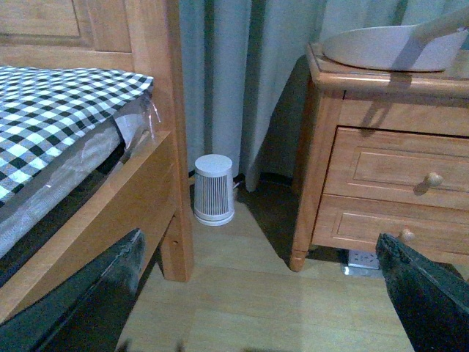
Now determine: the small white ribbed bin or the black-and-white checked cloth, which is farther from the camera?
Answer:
small white ribbed bin
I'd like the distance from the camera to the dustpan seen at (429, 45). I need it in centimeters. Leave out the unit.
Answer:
46.6
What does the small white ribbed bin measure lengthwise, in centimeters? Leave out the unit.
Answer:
22.3
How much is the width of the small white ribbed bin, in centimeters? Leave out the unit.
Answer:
11.5
